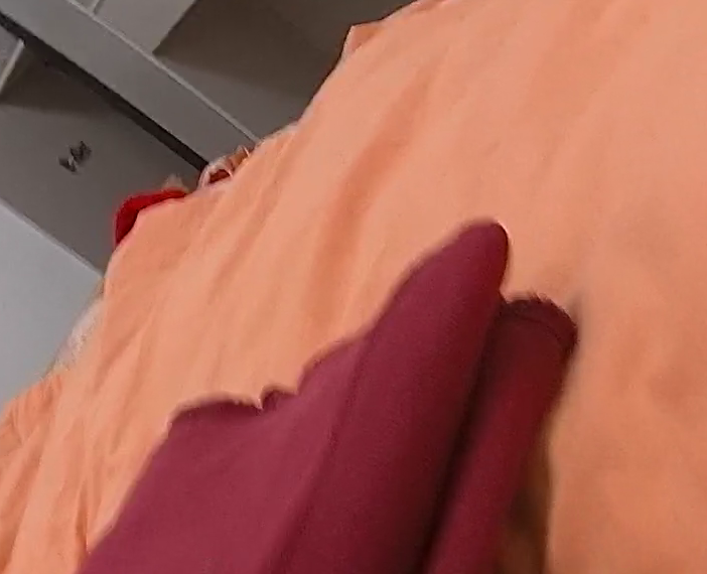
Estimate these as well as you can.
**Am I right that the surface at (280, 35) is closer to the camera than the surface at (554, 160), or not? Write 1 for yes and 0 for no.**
0

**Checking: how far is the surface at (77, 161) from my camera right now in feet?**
~7.1 feet

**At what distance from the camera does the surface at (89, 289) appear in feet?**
~6.7 feet

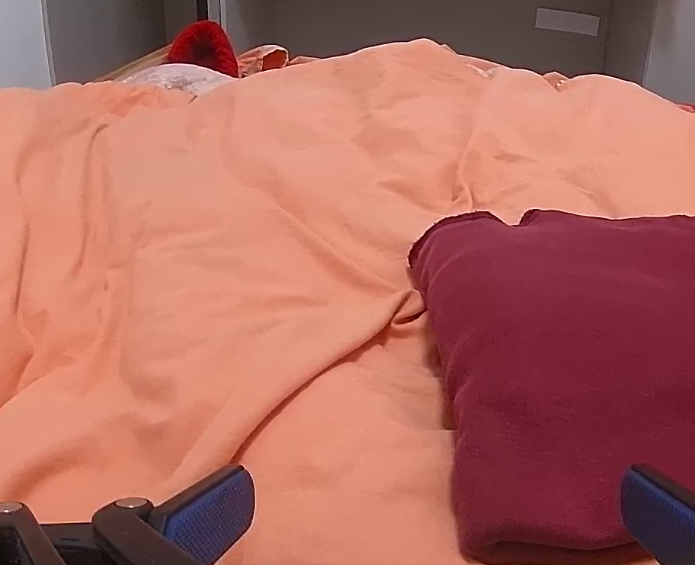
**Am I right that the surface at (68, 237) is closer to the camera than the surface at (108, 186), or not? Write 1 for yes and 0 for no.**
1

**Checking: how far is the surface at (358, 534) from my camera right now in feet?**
~0.6 feet

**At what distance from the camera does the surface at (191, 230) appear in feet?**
~1.3 feet

